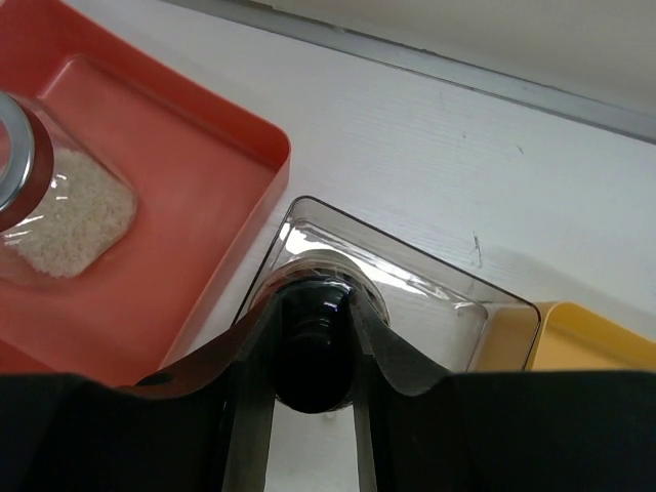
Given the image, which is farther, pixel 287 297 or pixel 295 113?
pixel 295 113

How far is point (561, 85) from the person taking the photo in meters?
0.336

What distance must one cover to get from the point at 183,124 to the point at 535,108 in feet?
0.900

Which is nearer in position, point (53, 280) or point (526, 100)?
point (53, 280)

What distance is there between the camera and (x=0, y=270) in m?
0.255

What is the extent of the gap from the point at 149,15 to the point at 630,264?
1.343 ft

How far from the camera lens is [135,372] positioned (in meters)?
0.259

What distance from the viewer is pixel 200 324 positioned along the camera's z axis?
0.260m

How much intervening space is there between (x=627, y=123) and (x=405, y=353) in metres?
0.361

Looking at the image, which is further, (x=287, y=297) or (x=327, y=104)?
(x=327, y=104)

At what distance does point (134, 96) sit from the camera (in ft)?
0.925

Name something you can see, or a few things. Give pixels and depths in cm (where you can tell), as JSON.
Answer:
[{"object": "black-capped bottle", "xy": [313, 374], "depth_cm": 12.0}, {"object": "red tray", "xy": [155, 154], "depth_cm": 27.9}, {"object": "clear tray", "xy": [431, 309]}]

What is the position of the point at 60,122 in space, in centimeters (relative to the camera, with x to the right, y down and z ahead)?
(-18.4, -8.7, 27.5)

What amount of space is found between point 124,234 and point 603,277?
0.345 m

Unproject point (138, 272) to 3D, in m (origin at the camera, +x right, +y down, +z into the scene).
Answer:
(-0.127, 0.015, 0.267)

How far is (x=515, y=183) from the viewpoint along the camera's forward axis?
1.006 feet

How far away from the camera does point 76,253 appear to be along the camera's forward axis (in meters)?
0.239

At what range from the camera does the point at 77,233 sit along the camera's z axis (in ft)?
0.792
